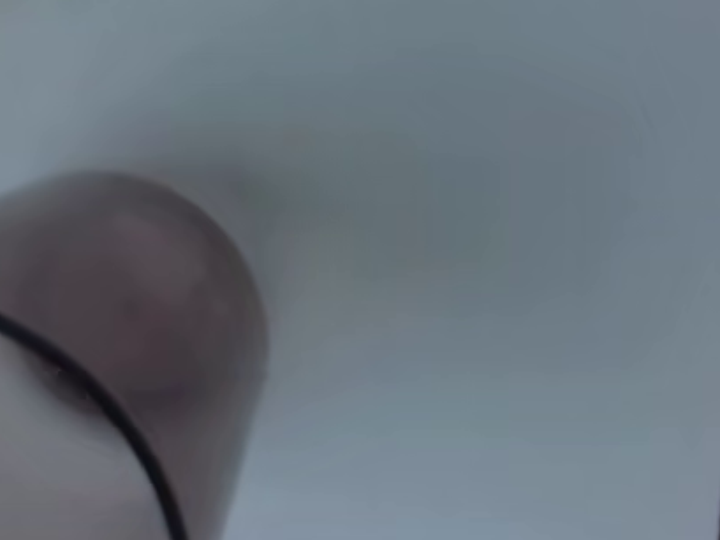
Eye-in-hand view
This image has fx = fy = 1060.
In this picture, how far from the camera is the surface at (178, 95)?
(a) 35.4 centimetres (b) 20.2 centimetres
b
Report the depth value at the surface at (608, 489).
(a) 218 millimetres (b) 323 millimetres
a
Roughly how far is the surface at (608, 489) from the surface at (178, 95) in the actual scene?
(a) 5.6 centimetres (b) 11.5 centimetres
b
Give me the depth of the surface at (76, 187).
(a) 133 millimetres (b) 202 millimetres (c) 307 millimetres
b
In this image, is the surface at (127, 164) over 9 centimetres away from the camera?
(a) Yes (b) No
a
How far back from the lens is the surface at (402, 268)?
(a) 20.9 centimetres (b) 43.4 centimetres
a
